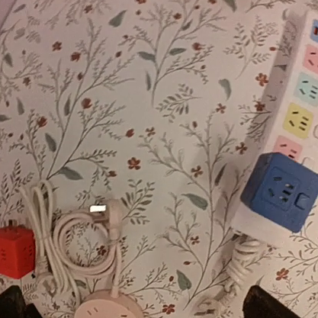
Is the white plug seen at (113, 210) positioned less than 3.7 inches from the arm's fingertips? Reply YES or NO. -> NO
